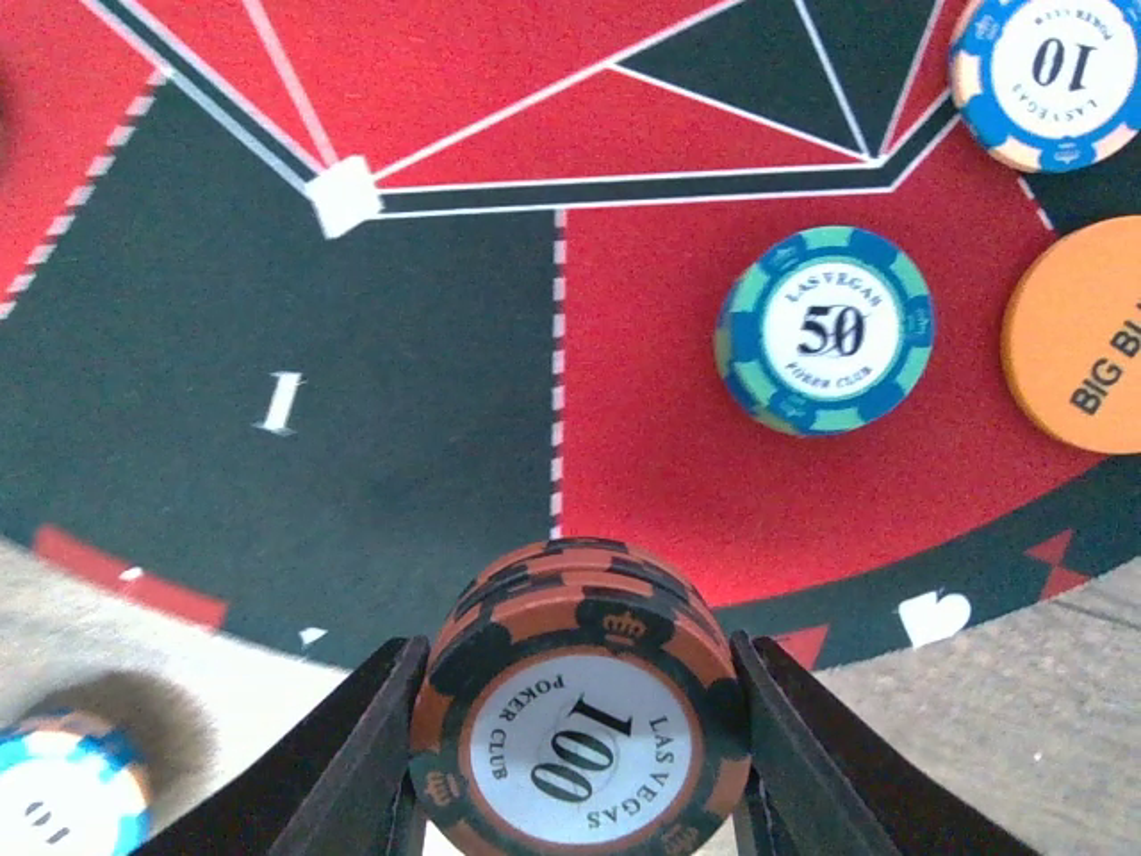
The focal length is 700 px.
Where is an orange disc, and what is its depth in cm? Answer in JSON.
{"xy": [1072, 329], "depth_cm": 14.2}
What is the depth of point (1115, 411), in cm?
14.3
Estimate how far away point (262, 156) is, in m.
0.144
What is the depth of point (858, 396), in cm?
13.7
